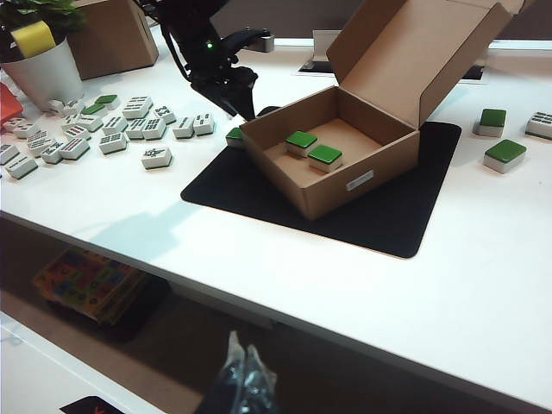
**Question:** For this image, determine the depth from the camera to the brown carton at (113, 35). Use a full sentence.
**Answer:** The brown carton at (113, 35) is at a depth of 100.3 cm.

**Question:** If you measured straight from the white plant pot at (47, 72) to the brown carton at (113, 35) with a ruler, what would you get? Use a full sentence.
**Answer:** The Euclidean distance from the white plant pot at (47, 72) to the brown carton at (113, 35) measures 20.1 cm.

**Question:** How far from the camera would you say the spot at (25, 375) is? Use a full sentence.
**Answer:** The camera is separated from the spot at (25, 375) by 41.6 cm.

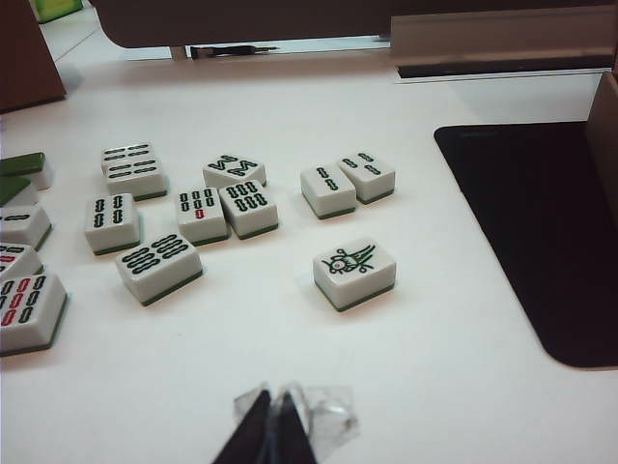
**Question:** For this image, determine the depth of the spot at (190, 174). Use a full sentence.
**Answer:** The spot at (190, 174) is at a depth of 40.5 cm.

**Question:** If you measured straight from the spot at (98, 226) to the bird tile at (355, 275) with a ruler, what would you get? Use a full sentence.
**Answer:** The Euclidean distance from the spot at (98, 226) to the bird tile at (355, 275) measures 18.5 cm.

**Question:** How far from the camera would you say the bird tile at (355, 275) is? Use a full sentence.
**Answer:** The camera is separated from the bird tile at (355, 275) by 26.0 cm.

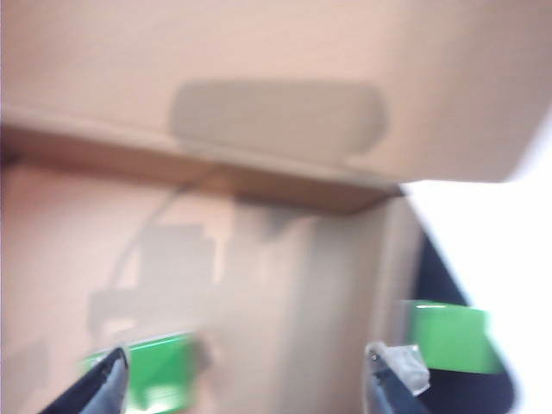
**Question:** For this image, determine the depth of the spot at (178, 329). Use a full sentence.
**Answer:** The spot at (178, 329) is at a depth of 20.3 cm.

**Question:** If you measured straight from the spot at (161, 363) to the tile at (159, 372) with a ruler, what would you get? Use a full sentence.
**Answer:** The Euclidean distance from the spot at (161, 363) to the tile at (159, 372) measures 0.4 cm.

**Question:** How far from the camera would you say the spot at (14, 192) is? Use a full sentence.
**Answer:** The camera is separated from the spot at (14, 192) by 20.1 cm.

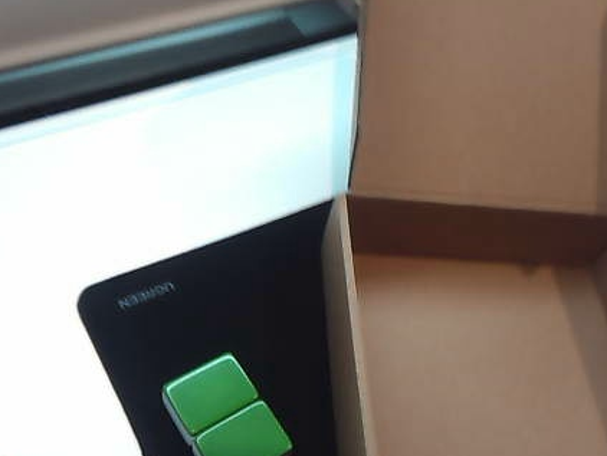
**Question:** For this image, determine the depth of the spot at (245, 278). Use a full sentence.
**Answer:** The spot at (245, 278) is at a depth of 42.7 cm.

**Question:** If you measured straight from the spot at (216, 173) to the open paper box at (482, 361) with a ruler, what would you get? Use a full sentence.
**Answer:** The Euclidean distance from the spot at (216, 173) to the open paper box at (482, 361) measures 22.8 cm.

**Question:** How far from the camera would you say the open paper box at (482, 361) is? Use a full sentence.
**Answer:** The camera is separated from the open paper box at (482, 361) by 41.8 cm.

